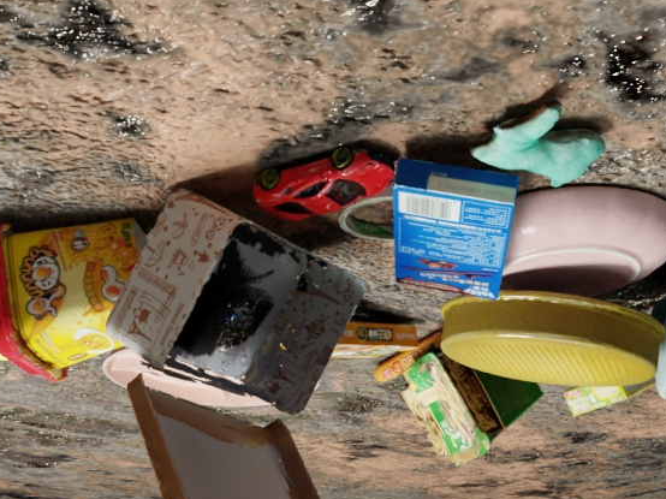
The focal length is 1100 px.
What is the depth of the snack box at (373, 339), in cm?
109.8
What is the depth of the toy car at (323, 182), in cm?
79.1
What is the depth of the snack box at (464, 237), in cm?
82.0
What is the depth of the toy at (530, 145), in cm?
73.8
